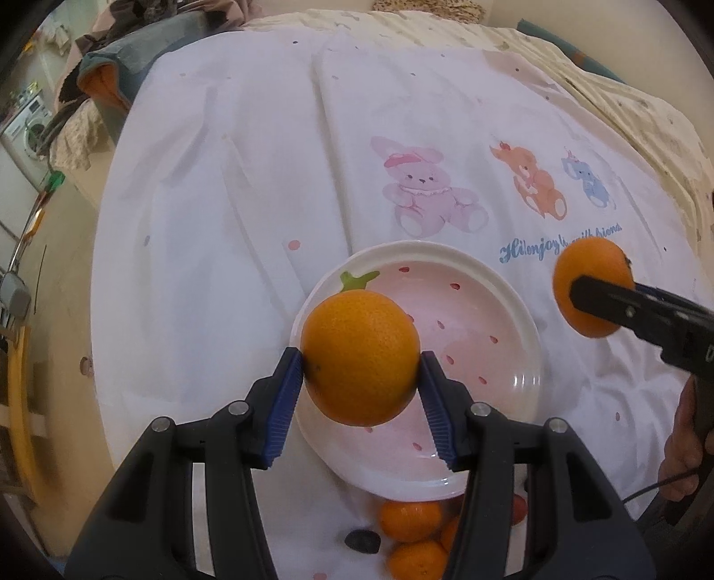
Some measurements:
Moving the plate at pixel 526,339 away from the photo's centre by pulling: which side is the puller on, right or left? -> right
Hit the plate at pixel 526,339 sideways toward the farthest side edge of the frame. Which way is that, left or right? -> left
